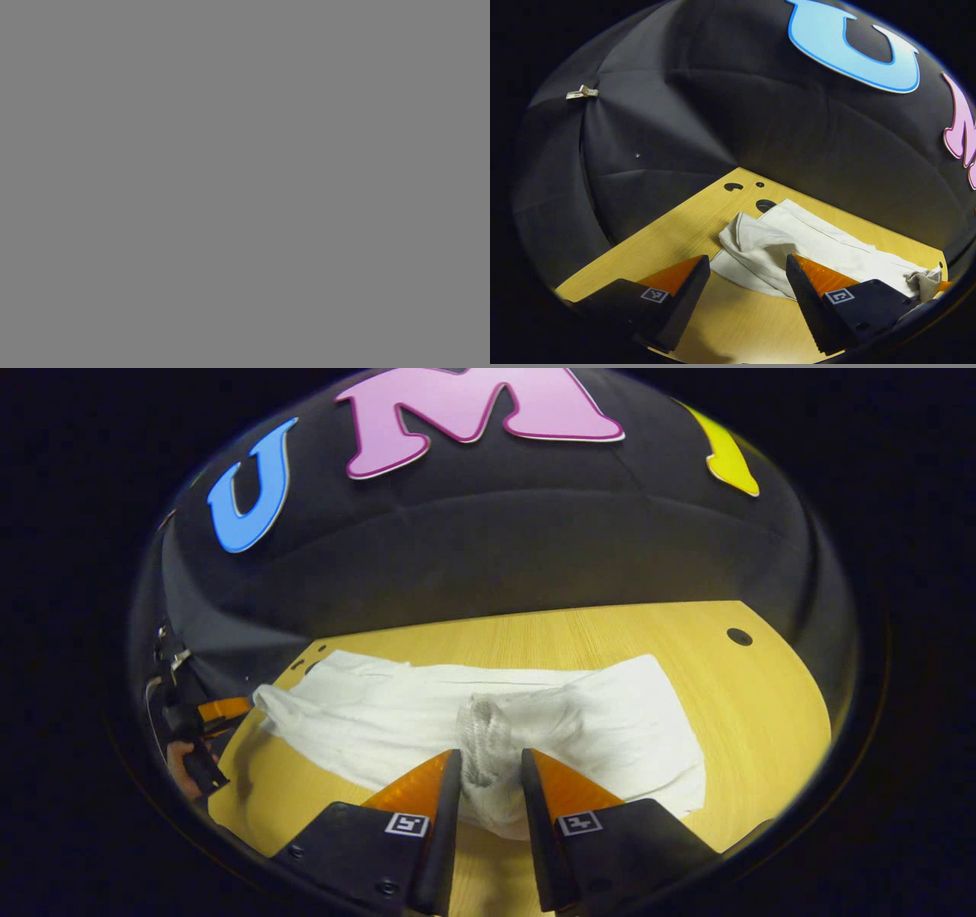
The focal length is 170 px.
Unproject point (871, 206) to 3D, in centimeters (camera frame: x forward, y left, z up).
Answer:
(30.3, -35.9, -7.1)

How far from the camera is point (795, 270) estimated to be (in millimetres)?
109

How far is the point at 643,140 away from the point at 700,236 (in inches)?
14.01

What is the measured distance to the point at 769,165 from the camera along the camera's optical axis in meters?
0.405

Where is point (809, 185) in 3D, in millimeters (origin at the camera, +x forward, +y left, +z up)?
(378, -194, -10)

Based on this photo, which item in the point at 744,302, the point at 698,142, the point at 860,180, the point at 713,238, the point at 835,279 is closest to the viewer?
the point at 835,279

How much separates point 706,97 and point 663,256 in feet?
1.271

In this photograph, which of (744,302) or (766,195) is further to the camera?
(766,195)

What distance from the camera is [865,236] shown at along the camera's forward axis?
11.04 inches

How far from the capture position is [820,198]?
15.02 inches

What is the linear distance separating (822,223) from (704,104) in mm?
426

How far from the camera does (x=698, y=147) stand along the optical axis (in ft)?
1.452

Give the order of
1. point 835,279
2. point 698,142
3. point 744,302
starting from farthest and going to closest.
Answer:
1. point 698,142
2. point 744,302
3. point 835,279

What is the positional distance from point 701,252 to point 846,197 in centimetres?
36.4

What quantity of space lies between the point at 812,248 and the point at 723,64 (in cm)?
46.5

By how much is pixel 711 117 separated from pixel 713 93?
7.1 centimetres

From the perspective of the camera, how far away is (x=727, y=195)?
13.67 inches

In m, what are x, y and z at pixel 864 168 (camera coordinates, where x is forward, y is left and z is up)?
(0.265, -0.282, 0.036)

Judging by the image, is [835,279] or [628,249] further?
[628,249]

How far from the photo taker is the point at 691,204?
301 mm

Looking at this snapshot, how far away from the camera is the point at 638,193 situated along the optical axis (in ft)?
1.535

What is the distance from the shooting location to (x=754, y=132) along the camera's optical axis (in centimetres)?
36.0

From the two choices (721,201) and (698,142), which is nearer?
(721,201)
